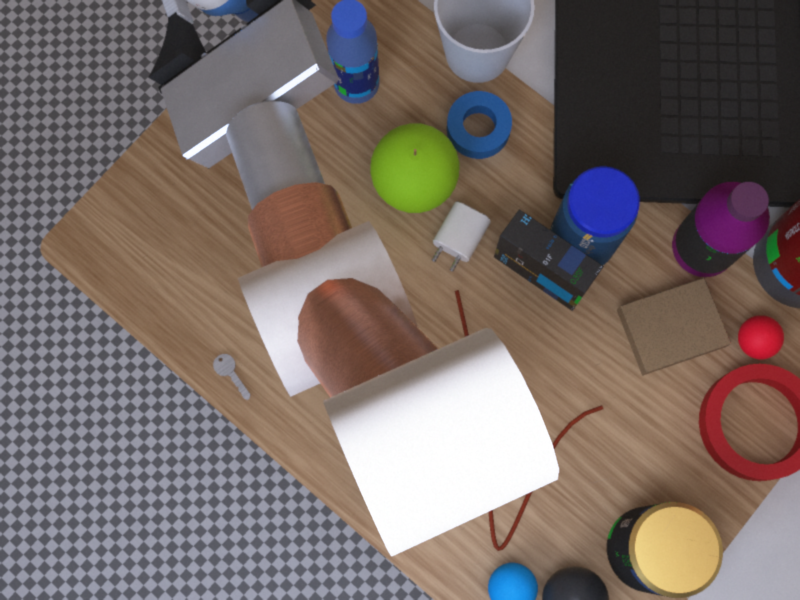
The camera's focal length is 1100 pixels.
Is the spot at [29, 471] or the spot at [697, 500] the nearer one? the spot at [697, 500]
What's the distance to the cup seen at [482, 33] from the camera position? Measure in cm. 107.7 cm
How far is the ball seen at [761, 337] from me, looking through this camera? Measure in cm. 97.4 cm
